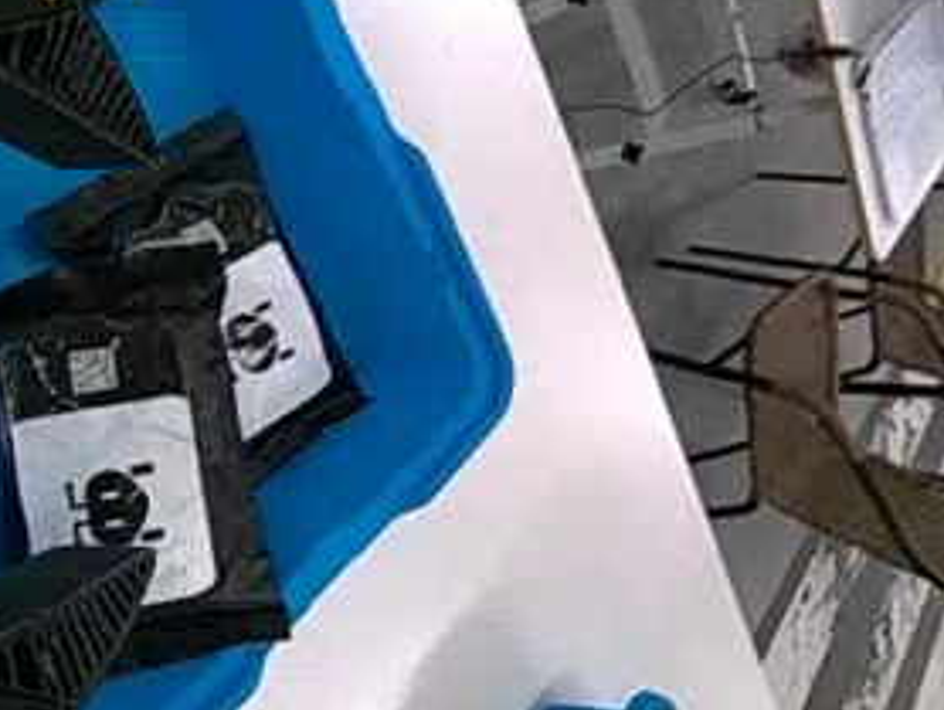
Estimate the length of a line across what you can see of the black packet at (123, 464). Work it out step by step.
Real span ≈ 13.5 cm
Edges: (79, 267), (167, 662)
Apparent span = √((167 − 79)² + (662 − 267)²) = 405 px
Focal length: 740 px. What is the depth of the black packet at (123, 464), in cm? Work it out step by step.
Distance = focal length × real span / apparent span = 740 × 13.5 / 405 = 24.7 cm
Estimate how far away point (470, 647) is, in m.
0.42
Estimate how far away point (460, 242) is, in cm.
30.1
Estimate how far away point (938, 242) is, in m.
3.57
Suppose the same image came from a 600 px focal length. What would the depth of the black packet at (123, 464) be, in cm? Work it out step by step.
Distance = focal length × real span / apparent span = 600 × 13.5 / 405 = 20.0 cm
